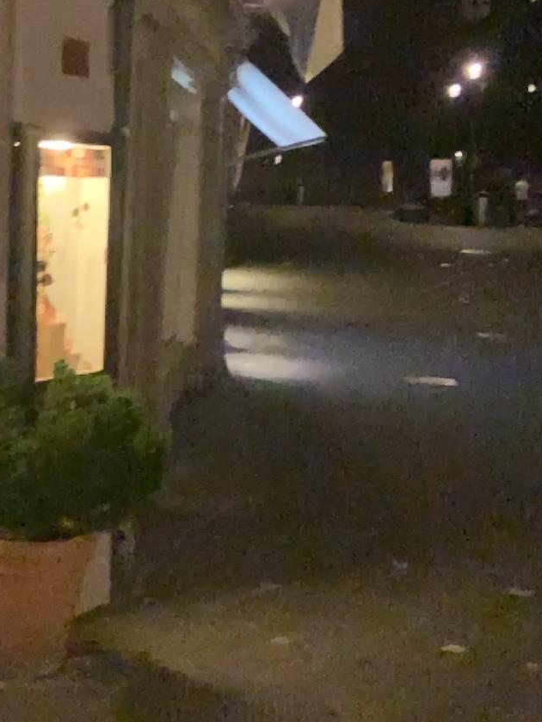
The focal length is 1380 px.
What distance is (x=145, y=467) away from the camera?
15.6ft

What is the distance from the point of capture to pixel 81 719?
436cm

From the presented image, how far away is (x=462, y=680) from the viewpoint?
495 centimetres

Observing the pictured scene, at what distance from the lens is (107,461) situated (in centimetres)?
464

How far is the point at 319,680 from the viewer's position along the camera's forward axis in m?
4.85

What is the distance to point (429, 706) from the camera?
469 cm
